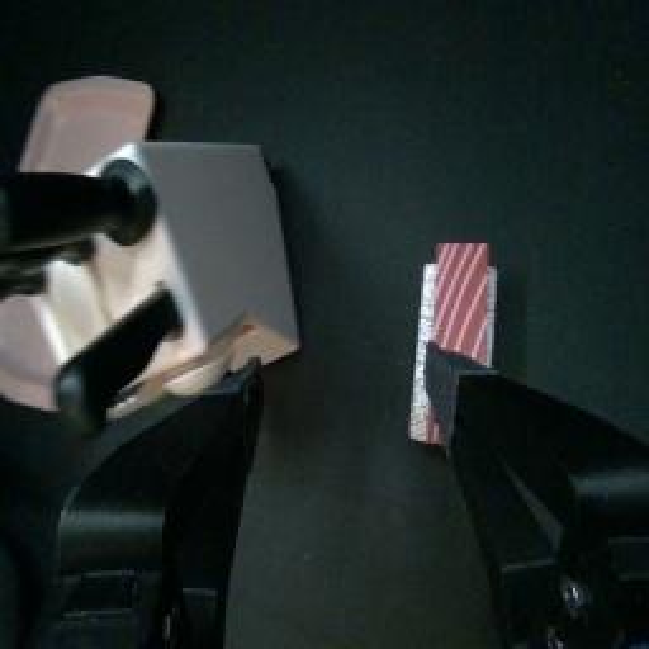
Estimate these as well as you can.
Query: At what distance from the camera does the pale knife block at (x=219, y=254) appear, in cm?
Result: Estimated at 16.8 centimetres.
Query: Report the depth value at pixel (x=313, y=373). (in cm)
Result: It's roughly 23.7 centimetres from the lens.
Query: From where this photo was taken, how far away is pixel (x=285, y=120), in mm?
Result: Depth: 276 millimetres.
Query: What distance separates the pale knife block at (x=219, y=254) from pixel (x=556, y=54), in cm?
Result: Estimated: 20.1 centimetres.
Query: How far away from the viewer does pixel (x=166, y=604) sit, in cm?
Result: Roughly 7.1 centimetres from the viewpoint.
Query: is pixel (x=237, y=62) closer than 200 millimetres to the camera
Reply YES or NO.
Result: NO
